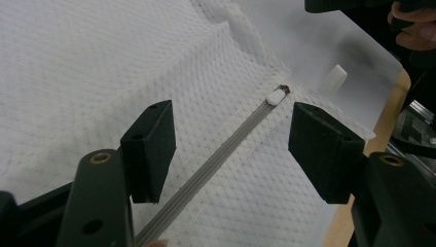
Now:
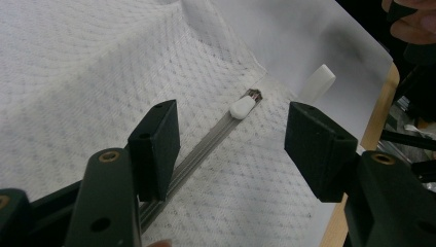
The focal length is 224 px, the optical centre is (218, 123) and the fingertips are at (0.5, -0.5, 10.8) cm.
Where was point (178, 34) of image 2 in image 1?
[226, 45]
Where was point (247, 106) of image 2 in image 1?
[279, 96]
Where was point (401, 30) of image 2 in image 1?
[405, 39]
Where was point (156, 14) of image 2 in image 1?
[210, 31]
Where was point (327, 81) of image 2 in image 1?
[341, 77]
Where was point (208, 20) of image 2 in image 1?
[248, 34]
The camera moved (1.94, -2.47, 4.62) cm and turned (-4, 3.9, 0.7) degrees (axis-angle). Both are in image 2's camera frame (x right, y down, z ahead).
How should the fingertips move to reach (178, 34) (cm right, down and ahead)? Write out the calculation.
Match in image 1: (226, 45)
Lens distortion: small
With the camera's turn undone = (226, 45) rotated by (4, -3.9, -0.7) degrees = (210, 27)
Parallax in x = 210 - 178 = 32 px
Pixels from centre = 210 - 218 = -8 px
Depth = (focal length * move right - pixels from centre * move ahead) / parallax = (224 * 1.94 - (-8) * 4.62) / 32 = (434.56 - (-36.96)) / 32 = 471.52 / 32 = 14.7 cm
Right of the camera = (x - centre x) * depth / focal length = (178 - 218) * 14.7 / 224 = -2.6 cm
Down from the camera = (y - centre y) * depth / focal length = (34 - 123) * 14.7 / 224 = -5.8 cm
Offset = (right, down, depth) - fingertips = (-2.6, -5.8, 14.7) - (0.5, -0.5, 10.8) = (-3.1, -5.3, 3.9) cm
Between the fingers? no
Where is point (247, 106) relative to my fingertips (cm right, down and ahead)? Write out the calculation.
Match in image 1: (279, 96)
Lens distortion: small
With the camera's turn undone = (279, 96) rotated by (4, -3.9, -0.7) degrees = (263, 80)
Parallax in y = 80 - 106 = -26 px
Pixels from centre = 80 - 123 = -43 px
Depth = (focal length * move down - pixels from centre * move ahead) / parallax = (224 * (-2.47) - (-43) * 4.62) / (-26) = (-553.28 - (-198.66)) / (-26) = -354.62 / (-26) = 13.6 cm
Right of the camera = (x - centre x) * depth / focal length = (247 - 218) * 13.6 / 224 = 1.8 cm
Down from the camera = (y - centre y) * depth / focal length = (106 - 123) * 13.6 / 224 = -1.0 cm
Offset = (right, down, depth) - fingertips = (1.8, -1.0, 13.6) - (0.5, -0.5, 10.8) = (1.3, -0.5, 2.8) cm
Between the fingers? no
